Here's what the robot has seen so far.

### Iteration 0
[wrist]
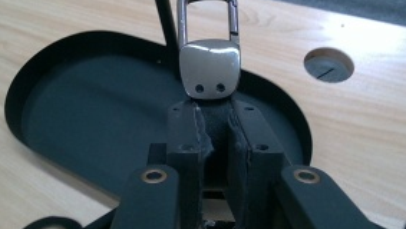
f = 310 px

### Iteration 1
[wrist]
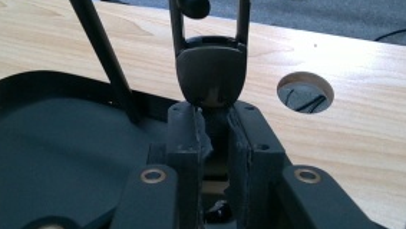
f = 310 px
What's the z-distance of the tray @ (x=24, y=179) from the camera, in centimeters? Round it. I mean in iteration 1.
Roughly 25 centimetres.
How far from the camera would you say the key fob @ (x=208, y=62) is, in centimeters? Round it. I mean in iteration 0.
Its depth is about 11 centimetres.
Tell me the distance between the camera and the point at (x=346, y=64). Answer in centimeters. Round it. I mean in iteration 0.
Looks like 34 centimetres.
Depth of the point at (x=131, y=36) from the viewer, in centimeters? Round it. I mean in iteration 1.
Maybe 35 centimetres.
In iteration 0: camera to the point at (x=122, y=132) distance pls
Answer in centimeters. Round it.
The depth is 30 centimetres.
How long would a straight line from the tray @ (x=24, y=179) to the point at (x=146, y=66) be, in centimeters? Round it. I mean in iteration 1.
Approximately 16 centimetres.
